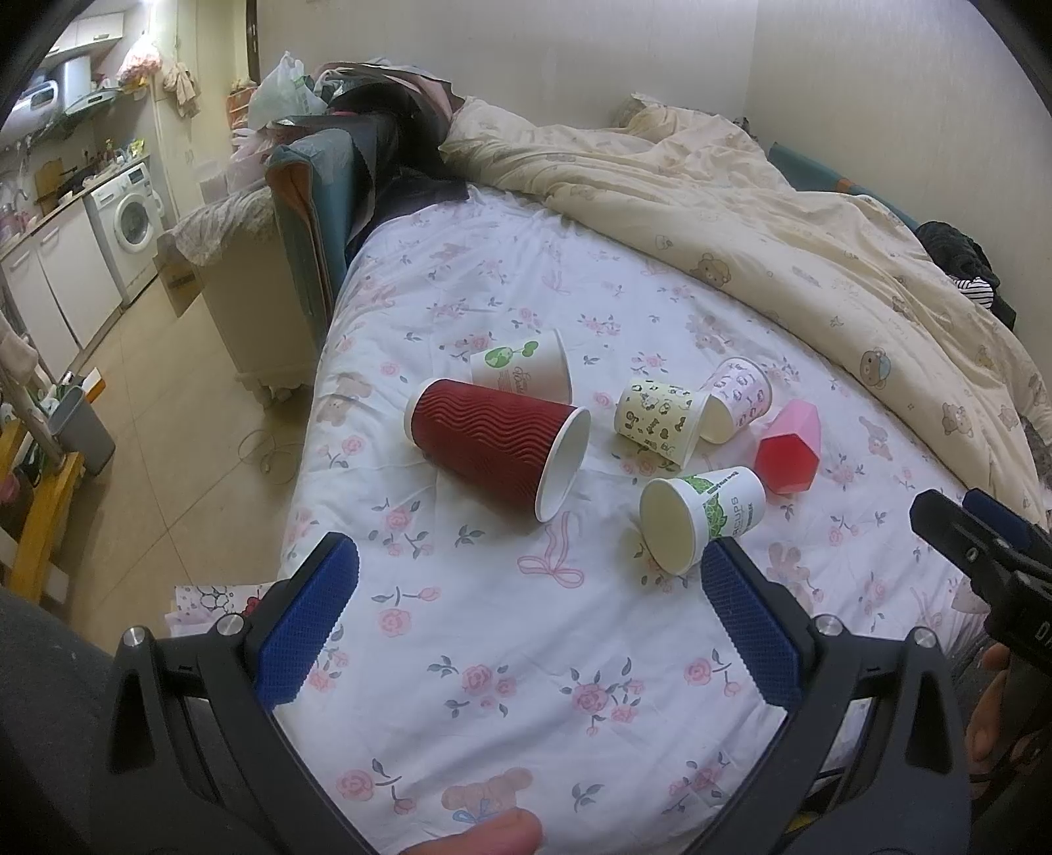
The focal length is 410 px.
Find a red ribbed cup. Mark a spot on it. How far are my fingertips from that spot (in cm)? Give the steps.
Where the fingertips would meet: at (527, 527), depth ≈ 13.1 cm
Red ribbed cup: at (517, 446), depth ≈ 25.7 cm
Ahead = object depth − fingertip depth = 25.7 − 13.1 = 12.6 cm
Right of the fingertips ≈ -0.7 cm
Down from the fingertips ≈ -1.9 cm
Total distance = √(ahead² + right² + down²) = √(12.6² + (-0.7)² + (-1.9)²) = 12.8 cm
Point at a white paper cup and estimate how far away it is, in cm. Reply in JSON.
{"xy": [688, 512], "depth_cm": 24.1}
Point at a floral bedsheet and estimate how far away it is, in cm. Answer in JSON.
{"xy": [502, 660], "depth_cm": 21.6}
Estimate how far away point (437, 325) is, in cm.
44.2
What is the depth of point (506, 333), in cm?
44.1
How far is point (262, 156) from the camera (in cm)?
56.2
